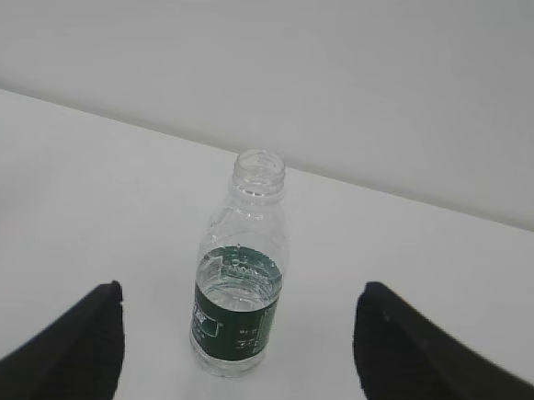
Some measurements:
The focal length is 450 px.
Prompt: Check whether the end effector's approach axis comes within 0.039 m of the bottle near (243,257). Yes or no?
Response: no

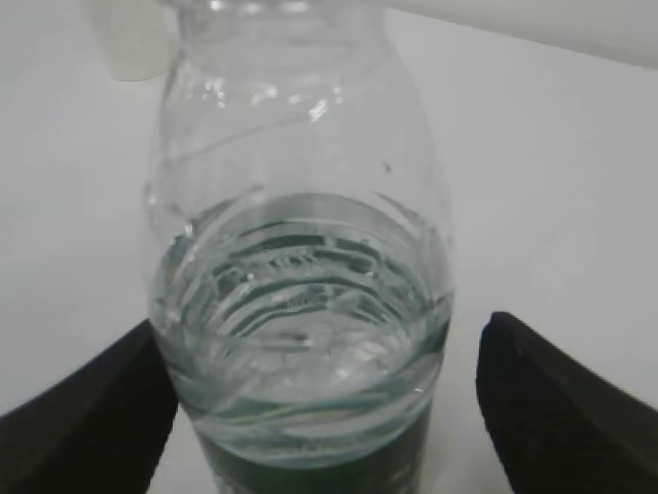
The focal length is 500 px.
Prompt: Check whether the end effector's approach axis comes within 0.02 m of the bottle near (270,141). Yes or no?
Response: no

